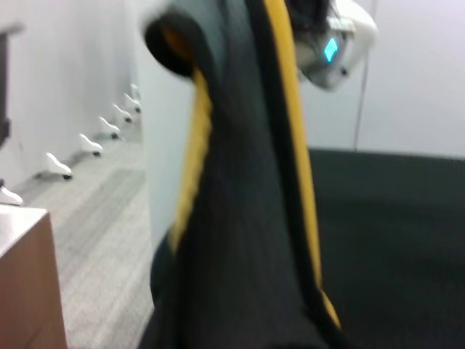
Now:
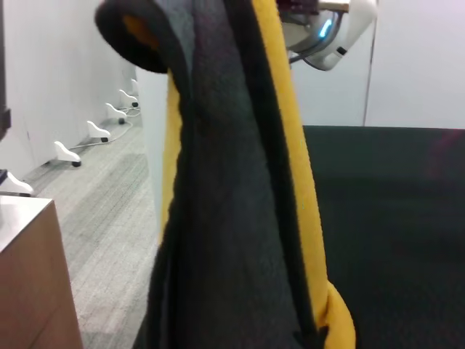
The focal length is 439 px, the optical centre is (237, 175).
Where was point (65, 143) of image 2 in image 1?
[57, 155]
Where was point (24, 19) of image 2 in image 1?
[23, 33]
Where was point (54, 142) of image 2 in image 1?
[46, 154]
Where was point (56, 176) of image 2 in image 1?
[46, 188]
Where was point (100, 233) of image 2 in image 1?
[89, 247]
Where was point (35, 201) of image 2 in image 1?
[29, 210]
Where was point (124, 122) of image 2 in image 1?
[117, 137]
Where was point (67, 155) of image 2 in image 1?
[58, 168]
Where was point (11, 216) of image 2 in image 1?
[6, 225]
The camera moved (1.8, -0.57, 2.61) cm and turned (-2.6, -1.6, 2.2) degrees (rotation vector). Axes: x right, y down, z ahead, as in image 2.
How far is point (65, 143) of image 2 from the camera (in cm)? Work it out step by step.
In image 1: (57, 155)
Lens distortion: small
With the camera's turn undone = (57, 155) rotated by (2.6, 1.6, -2.2) degrees = (70, 142)
Disparity in x = 70 − 65 = 5 px, too small to triangulate
Depth ≈ 272.0 cm
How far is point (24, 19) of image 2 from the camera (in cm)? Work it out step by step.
In image 1: (23, 33)
Lens distortion: small
With the camera's turn undone = (23, 33) rotated by (2.6, 1.6, -2.2) degrees = (29, 21)
Disparity in x = 29 − 24 = 5 px, too small to triangulate
Depth ≈ 224.8 cm
